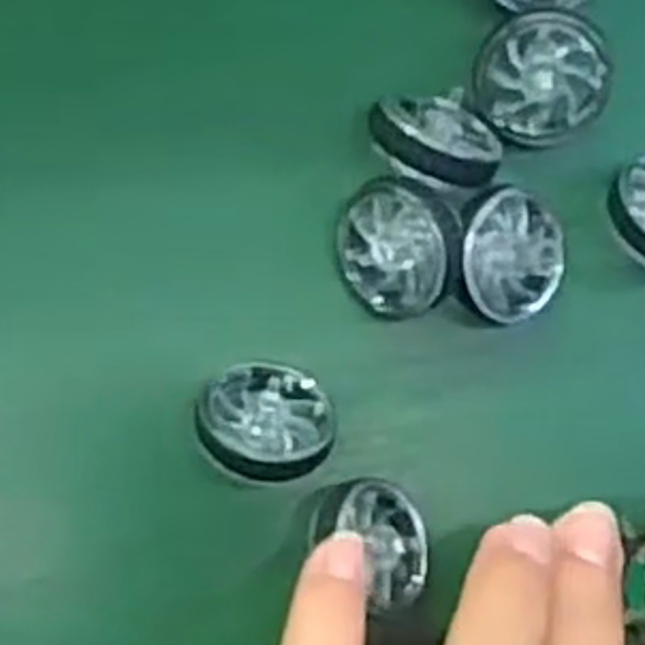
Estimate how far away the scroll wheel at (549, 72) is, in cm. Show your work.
Opposite edges: (470, 80), (611, 80)
Actual size ≈ 2.8 cm
Size in the image = 611 - 470 = 141 px
Focal length ≈ 1330 px
Distance = focal length × actual size / size in the image = 1330 × 2.8 / 141 = 26.4 cm
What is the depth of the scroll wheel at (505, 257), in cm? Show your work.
Opposite edges: (511, 186), (511, 328)
Actual size ≈ 2.8 cm
Size in the image = 328 - 186 = 142 px
Distance = focal length × actual size / size in the image = 1330 × 2.8 / 142 = 26.2 cm
